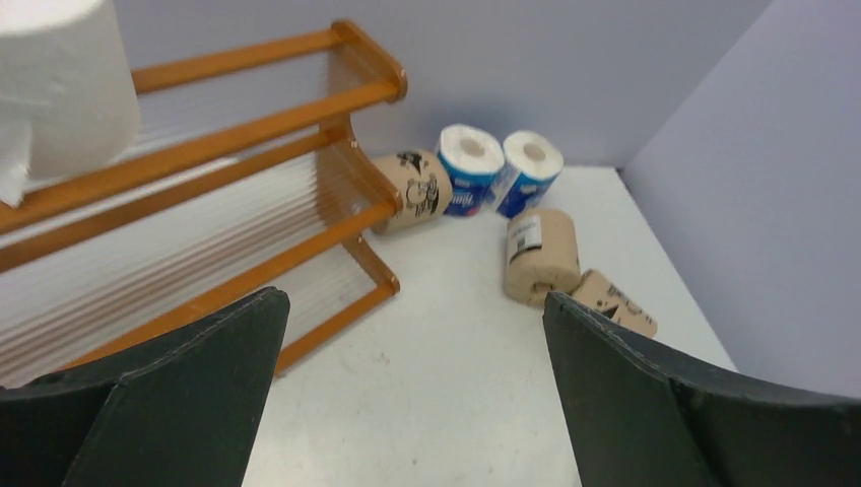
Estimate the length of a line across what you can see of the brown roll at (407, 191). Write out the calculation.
Actual size ≈ 10.6 cm
Endpoints: (398, 154), (416, 223)
Size in pixels = √((416 - 398)² + (223 - 154)²) = 71 px
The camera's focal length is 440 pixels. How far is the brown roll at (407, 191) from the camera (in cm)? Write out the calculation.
Distance = focal length · actual size / size in pixels = 440 · 10.6 / 71 = 65.7 cm
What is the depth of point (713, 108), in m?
0.784
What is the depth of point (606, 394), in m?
0.096
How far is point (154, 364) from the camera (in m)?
0.082
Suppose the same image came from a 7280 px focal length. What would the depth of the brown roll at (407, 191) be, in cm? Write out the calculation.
Distance = focal length · actual size / size in pixels = 7280 · 10.6 / 71 = 1086.9 cm
